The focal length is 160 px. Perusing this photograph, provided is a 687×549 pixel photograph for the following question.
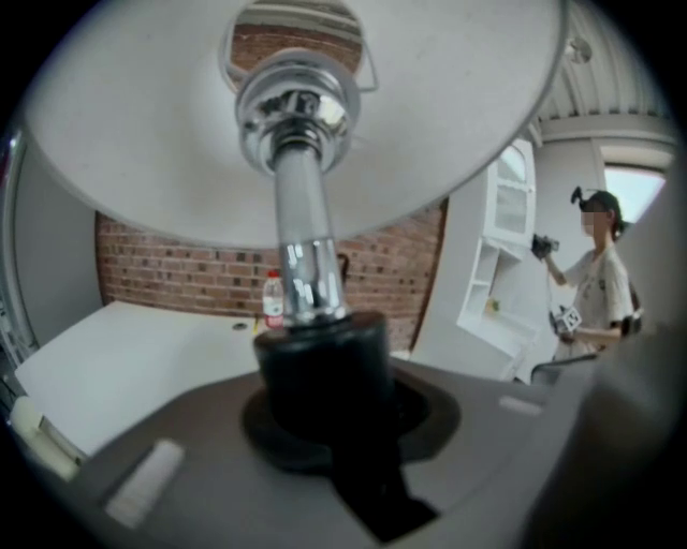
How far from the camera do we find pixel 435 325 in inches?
37.09

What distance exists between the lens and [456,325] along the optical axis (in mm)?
796

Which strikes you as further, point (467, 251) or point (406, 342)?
point (406, 342)

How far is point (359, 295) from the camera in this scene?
0.89 m

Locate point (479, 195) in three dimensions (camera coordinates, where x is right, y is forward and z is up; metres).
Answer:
(0.732, 0.683, 0.432)

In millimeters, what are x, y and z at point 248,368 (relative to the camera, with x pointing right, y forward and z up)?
(-265, 368, -258)

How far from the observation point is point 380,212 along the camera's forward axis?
0.18 meters

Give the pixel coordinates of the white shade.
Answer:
[452, 118]

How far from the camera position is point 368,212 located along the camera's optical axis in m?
0.18

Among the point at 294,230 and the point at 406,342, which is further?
the point at 406,342

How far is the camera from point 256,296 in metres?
0.72

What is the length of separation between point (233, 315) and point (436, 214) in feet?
4.32

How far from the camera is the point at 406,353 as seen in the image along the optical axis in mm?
1139

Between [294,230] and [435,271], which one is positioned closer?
[294,230]

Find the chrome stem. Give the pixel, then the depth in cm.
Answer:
(302, 230), 7.0 cm

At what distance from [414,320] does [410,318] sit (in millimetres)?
47

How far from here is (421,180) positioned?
147 mm

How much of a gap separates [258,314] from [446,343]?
1072 mm

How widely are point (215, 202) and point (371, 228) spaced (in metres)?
0.18
